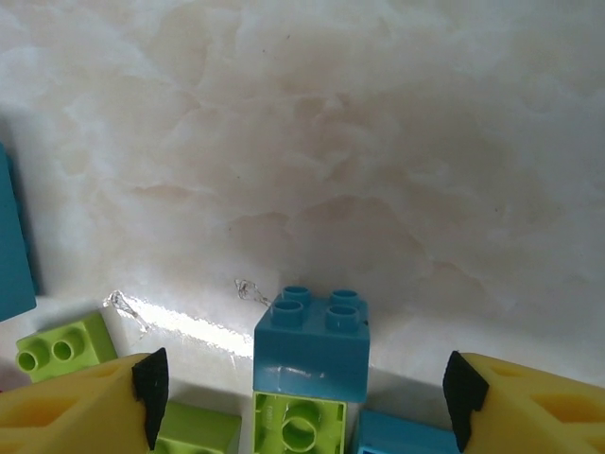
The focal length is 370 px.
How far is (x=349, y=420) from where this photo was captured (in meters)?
0.136

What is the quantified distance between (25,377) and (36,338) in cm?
2.9

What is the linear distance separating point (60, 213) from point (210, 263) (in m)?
0.063

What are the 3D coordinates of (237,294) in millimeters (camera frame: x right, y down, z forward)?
(-24, 23, 136)

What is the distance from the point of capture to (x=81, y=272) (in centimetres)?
14.4

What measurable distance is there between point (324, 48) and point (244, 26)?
2.8cm

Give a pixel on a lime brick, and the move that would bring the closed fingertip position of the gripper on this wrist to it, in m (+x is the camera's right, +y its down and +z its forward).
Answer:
(298, 427), offset (-0.002, 0.035, 0.040)

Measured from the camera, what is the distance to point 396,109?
12.0cm

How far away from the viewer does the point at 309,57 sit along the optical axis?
12.1cm

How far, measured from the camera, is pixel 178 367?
0.143 meters

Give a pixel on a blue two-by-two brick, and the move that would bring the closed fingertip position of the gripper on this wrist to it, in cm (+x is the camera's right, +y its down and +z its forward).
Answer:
[312,345], offset (0.2, -0.4, 0.8)

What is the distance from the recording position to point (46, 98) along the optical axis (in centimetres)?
13.6

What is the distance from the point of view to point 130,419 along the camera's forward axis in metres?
0.077

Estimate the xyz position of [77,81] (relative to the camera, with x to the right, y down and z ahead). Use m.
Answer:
(-0.082, -0.054, 0.133)

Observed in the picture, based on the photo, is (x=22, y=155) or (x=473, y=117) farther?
(x=22, y=155)

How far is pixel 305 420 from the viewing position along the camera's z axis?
127 millimetres

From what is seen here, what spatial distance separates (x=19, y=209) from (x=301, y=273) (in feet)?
0.371

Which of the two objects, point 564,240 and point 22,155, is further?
point 22,155

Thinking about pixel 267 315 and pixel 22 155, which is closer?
pixel 267 315
